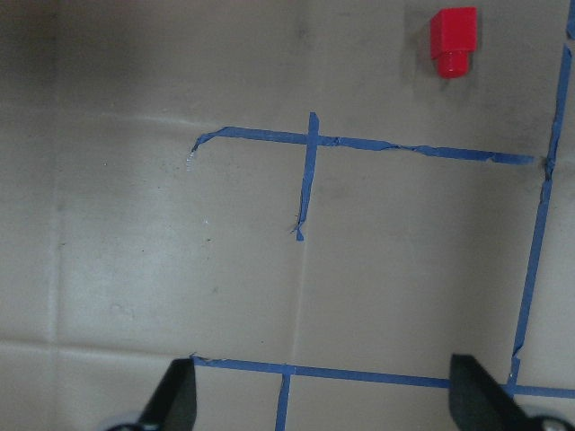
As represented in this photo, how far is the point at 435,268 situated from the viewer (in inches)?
16.81

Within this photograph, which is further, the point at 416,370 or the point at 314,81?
the point at 416,370

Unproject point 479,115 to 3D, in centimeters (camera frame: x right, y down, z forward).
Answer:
(18.4, -9.6, 40.9)

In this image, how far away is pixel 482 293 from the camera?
43.1 cm

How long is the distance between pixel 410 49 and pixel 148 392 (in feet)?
1.449

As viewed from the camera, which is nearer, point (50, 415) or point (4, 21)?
point (4, 21)

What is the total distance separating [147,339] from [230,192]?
0.178 meters

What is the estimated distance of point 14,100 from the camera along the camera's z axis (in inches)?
15.88

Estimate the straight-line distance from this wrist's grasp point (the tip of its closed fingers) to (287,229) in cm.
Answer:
26.5

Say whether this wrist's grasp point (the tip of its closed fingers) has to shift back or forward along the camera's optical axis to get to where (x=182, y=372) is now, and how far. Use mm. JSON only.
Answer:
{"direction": "back", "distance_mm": 27}

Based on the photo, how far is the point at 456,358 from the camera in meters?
0.140

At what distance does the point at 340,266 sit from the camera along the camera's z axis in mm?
426

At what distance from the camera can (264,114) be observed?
40.7cm

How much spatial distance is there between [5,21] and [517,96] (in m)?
0.501

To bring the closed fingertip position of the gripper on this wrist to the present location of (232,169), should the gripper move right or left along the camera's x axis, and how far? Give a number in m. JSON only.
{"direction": "left", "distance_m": 0.071}

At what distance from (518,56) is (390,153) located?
15.5 cm

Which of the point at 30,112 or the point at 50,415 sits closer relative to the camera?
the point at 30,112

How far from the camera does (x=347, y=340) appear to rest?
436 mm

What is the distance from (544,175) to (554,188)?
1.7cm

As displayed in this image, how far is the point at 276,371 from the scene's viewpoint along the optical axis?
43.9 centimetres

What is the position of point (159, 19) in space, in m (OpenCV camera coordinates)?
(-0.127, -0.185, 0.395)

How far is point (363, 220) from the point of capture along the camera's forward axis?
1.380 ft

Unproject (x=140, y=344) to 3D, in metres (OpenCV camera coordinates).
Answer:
(-0.160, 0.138, 0.435)

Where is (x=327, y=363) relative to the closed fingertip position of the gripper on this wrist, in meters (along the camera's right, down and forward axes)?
(0.026, 0.099, 0.279)

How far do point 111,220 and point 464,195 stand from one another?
0.356 m
